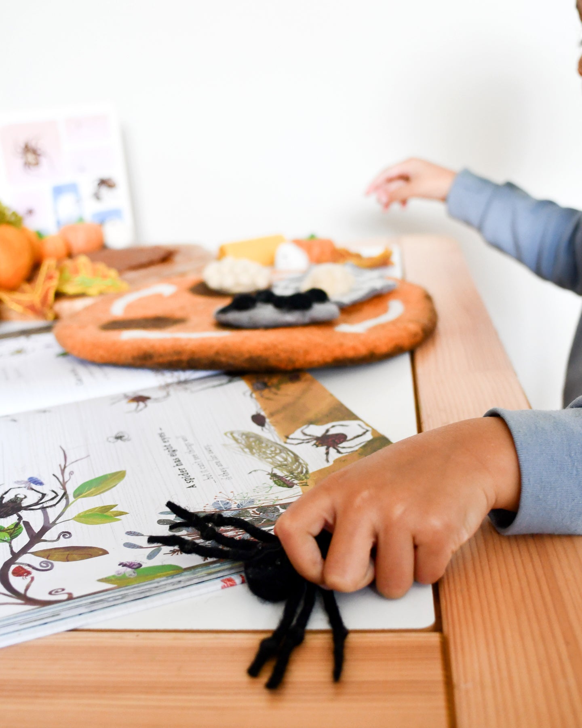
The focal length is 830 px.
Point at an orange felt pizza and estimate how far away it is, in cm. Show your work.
Position in the image: (218, 346)
Opposite edges: (54, 331), (433, 328)
Span in pixels = √((433 − 54)² + (331 − 328)²) = 379 px
Actual span ≈ 26.6 cm
Depth = focal length × actual span / span in pixels = 830 × 26.6 / 379 = 58.3 cm
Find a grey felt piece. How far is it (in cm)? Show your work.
Position in the image: (277, 316)
Opposite edges: (216, 320), (338, 312)
Span in pixels = √((338 − 216)² + (320 − 312)²) = 122 px
Actual span ≈ 8.6 cm
Depth = focal length × actual span / span in pixels = 830 × 8.6 / 122 = 58.5 cm
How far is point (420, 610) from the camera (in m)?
0.374
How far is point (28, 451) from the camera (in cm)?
48.1
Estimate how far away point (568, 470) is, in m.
0.408
